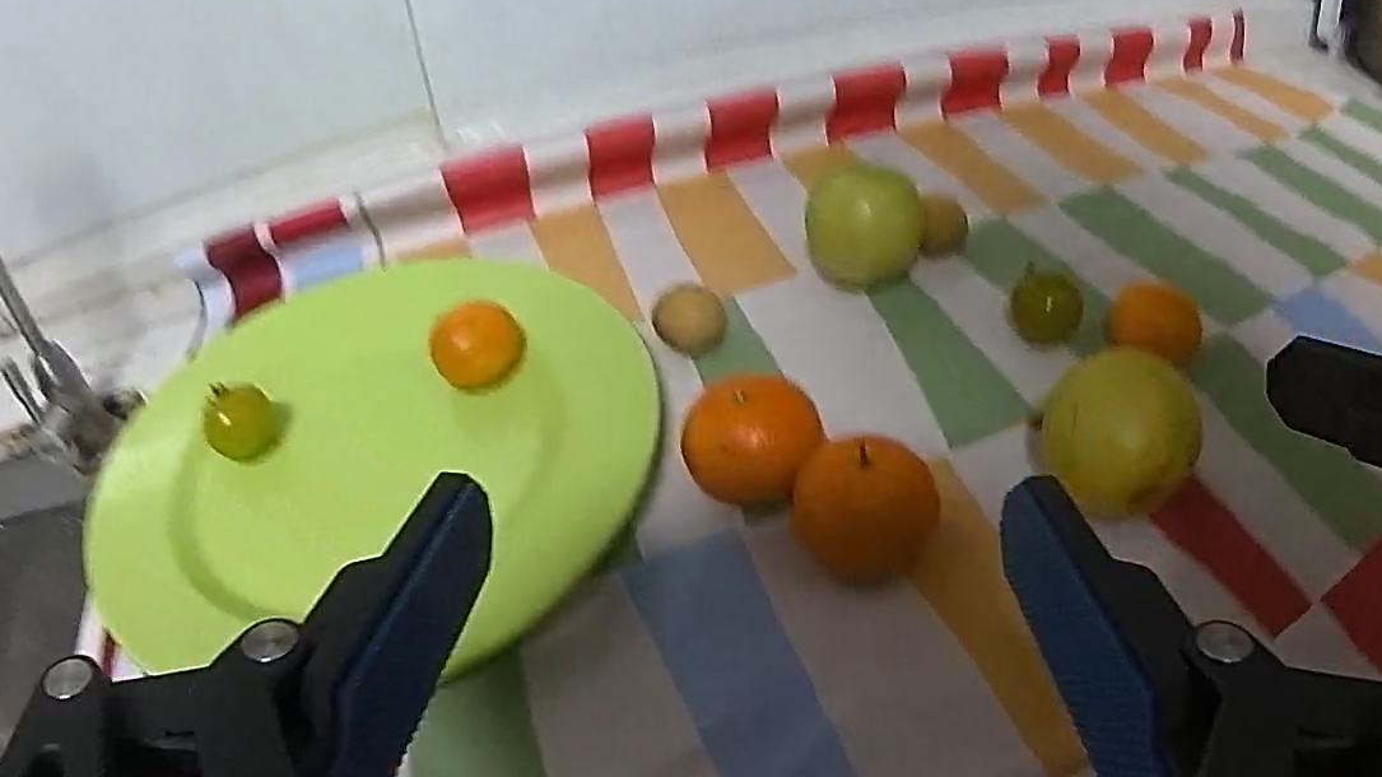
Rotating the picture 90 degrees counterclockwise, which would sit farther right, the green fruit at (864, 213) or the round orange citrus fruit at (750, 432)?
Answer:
the round orange citrus fruit
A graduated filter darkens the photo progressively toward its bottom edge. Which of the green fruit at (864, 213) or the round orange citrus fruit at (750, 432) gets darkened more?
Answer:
the round orange citrus fruit
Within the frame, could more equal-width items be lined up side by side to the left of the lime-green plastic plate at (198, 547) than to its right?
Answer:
no
